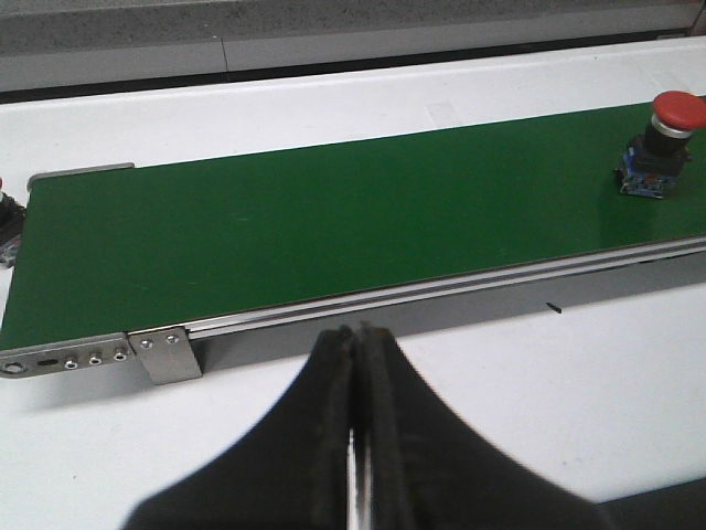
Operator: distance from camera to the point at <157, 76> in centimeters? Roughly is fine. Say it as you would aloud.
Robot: Fifty-nine centimetres.
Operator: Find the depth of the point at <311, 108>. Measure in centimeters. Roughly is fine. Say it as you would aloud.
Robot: Fifty-nine centimetres.
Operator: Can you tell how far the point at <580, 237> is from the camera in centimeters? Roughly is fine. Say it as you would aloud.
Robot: Thirty-nine centimetres.
